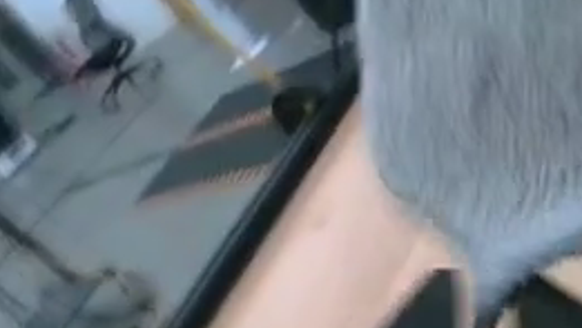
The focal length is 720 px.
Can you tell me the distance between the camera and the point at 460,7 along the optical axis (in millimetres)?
93

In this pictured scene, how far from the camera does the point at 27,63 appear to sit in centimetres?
523.5

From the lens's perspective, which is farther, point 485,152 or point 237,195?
point 237,195

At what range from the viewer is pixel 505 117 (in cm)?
9.3

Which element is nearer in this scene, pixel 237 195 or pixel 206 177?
pixel 237 195

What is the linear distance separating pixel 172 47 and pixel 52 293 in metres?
2.336

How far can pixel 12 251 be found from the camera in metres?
3.472

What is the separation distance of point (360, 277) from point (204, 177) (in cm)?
325.3

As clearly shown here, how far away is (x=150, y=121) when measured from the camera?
15.977ft

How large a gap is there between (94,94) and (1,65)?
598 mm

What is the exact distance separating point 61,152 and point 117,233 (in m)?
1.366

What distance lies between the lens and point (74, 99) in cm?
523.2

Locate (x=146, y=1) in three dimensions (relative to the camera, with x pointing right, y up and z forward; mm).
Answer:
(-962, 1116, 5232)

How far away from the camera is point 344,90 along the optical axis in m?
0.633

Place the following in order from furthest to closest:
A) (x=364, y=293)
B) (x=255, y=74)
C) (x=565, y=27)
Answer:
(x=255, y=74)
(x=364, y=293)
(x=565, y=27)

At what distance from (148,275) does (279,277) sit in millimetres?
2770

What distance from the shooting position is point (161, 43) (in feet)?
17.434

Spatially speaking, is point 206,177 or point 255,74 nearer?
point 206,177

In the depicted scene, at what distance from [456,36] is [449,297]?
3.4 centimetres

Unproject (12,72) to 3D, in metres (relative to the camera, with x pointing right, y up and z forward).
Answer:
(-1.811, 0.604, 5.197)

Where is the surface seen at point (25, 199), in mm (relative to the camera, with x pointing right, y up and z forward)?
(-1644, -231, 4925)

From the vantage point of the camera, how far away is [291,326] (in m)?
0.427

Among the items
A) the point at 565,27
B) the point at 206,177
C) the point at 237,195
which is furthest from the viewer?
the point at 206,177
